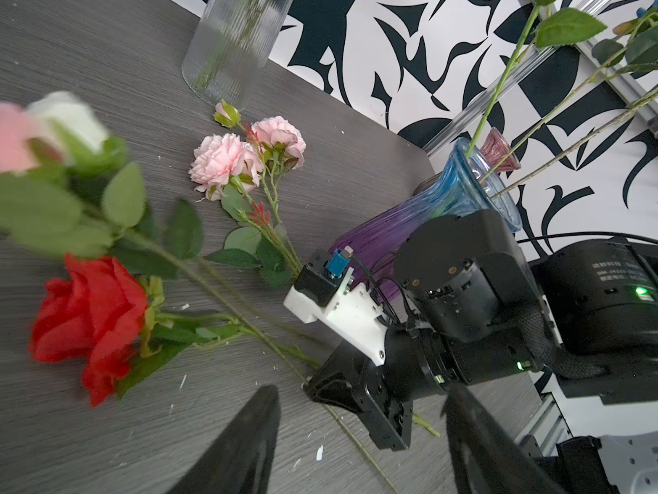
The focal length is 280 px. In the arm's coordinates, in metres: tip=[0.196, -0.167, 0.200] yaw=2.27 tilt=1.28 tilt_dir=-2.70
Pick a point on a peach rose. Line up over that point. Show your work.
Peach rose: pixel (272, 130)
Spot straight below the gripper: (186, 461)
Offset right in the image ≈ -0.030 m (measured in the arm's xy plane; from this camera angle, the point appears right of the landing spot)
Offset up in the image ≈ 0.322 m
Image right, in the arm's axes = (cos(yaw), sin(yaw)) = (cos(2.27), sin(2.27)) = (-0.644, 0.765)
Image up, in the arm's axes = (-sin(yaw), cos(yaw)) = (-0.765, -0.644)
Move = offset right * image right + offset up * image up = -0.030 * (-0.644, 0.765) + 0.322 * (-0.765, -0.644) = (-0.227, -0.230) m
Target = tip + move = (0.196, -0.167) + (-0.227, -0.230) = (-0.031, -0.397) m
Length of the move = sqrt((-0.227)^2 + (-0.230)^2) = 0.323 m
Lined up already (within 0.02 m)? 0.323 >= 0.02, so no
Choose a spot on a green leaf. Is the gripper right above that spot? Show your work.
Green leaf: pixel (569, 27)
Spot straight below the gripper: (186, 461)
Offset right in the image ≈ 0.101 m
Offset up in the image ≈ 0.239 m
Image right, in the arm's axes = (cos(yaw), sin(yaw)) = (cos(2.27), sin(2.27)) = (-0.644, 0.765)
Image up, in the arm's axes = (-sin(yaw), cos(yaw)) = (-0.765, -0.644)
Move = offset right * image right + offset up * image up = 0.101 * (-0.644, 0.765) + 0.239 * (-0.765, -0.644) = (-0.248, -0.077) m
Target = tip + move = (0.196, -0.167) + (-0.248, -0.077) = (-0.052, -0.244) m
Length of the move = sqrt((-0.248)^2 + (-0.077)^2) = 0.260 m
Lined up (within 0.02 m)? 0.260 >= 0.02, so no
